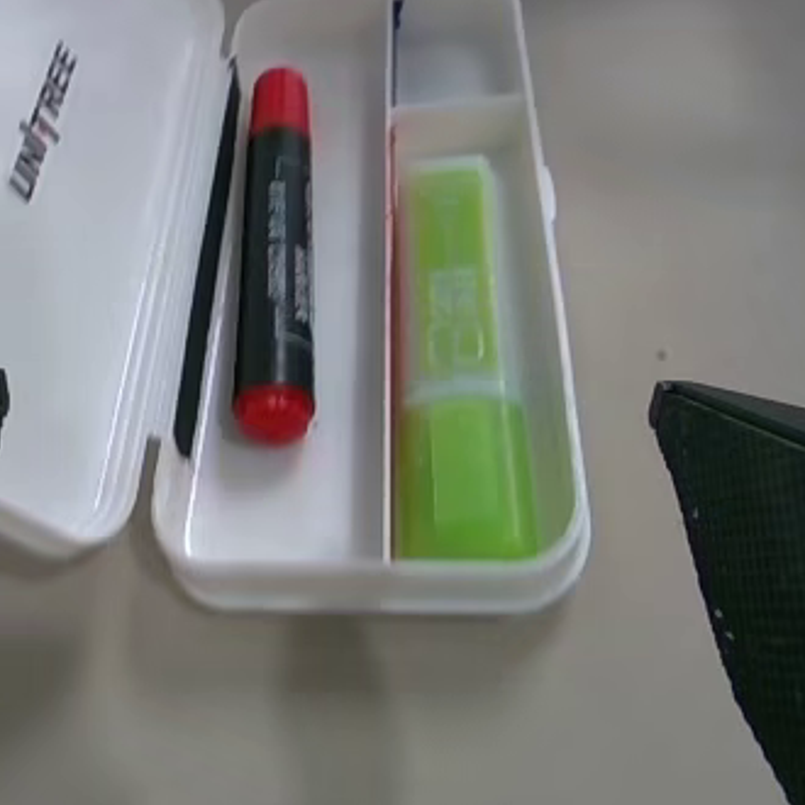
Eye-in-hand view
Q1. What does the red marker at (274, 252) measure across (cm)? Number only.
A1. 1.8

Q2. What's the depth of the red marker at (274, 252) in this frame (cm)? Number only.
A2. 25.1

